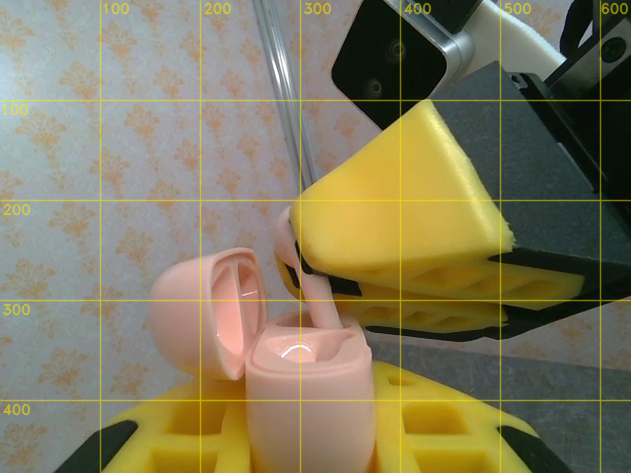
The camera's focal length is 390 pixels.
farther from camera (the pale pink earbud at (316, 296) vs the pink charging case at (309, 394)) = pale pink earbud
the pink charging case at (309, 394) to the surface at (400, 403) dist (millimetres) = 23
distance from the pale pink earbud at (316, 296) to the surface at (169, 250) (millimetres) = 605
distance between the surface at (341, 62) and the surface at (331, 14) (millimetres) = 709
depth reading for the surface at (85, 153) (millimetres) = 547
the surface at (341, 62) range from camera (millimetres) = 155
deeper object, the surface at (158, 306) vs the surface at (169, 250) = surface at (169, 250)
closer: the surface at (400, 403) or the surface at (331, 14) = surface at (400, 403)
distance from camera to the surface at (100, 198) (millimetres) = 559
